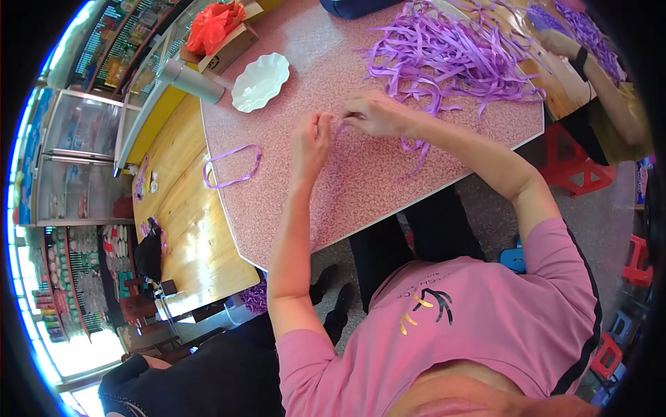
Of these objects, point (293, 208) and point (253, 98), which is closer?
point (293, 208)

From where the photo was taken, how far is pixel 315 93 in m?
0.426

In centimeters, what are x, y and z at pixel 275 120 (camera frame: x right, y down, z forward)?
(-14.4, -22.9, 45.9)

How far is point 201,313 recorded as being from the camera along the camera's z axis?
3.742 ft

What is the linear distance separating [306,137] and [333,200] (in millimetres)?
137

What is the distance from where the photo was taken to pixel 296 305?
334 mm

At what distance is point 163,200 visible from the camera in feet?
2.250

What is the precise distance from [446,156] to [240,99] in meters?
0.524

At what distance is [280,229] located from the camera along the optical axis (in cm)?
35.9

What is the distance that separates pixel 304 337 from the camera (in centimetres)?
26.1

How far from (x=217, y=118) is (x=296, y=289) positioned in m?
0.543

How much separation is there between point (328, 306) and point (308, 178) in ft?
3.481

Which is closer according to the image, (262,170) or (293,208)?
(293,208)

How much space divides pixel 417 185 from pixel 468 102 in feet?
0.706

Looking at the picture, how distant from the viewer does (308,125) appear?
332 millimetres

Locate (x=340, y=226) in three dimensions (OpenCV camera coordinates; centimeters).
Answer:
(0.8, 1.8, 41.3)

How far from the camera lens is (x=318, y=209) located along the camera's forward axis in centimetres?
42.8

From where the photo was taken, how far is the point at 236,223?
500 mm

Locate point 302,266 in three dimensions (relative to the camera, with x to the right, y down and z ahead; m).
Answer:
(-0.059, 0.086, 0.362)

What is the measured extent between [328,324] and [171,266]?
77.4 centimetres
